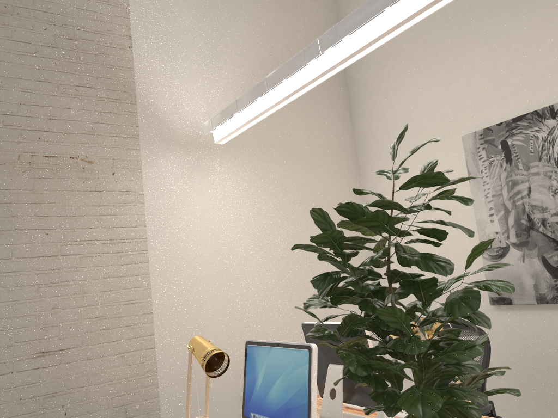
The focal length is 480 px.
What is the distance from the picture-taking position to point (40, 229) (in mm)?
2759

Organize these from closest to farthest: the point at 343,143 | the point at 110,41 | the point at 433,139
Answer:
1. the point at 433,139
2. the point at 110,41
3. the point at 343,143

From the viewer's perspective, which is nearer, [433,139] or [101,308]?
[433,139]

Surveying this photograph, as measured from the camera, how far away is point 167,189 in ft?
10.6

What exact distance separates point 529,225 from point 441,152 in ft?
2.83

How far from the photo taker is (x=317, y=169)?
13.2 ft

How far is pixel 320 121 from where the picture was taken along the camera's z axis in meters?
4.14

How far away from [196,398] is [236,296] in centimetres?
71

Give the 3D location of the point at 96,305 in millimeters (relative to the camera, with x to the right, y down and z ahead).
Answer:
(-1082, 525, 2859)

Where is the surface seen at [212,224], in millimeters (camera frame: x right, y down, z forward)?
(-468, 56, 3385)

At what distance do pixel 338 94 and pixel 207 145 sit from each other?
147 centimetres

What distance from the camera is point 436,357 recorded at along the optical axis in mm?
932

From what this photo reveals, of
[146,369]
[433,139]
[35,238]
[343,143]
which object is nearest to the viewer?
[433,139]

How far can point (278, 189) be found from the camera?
376cm

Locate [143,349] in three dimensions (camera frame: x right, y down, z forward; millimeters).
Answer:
(-835, 816, 2968)

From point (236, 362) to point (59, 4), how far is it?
259 cm

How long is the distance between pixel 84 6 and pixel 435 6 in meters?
2.36

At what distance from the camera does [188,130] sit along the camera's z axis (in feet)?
11.2

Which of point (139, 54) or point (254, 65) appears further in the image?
point (254, 65)

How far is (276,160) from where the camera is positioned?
3799 millimetres

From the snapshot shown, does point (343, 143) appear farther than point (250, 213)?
Yes

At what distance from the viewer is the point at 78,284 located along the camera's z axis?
2.82m

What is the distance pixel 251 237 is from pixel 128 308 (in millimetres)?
1015
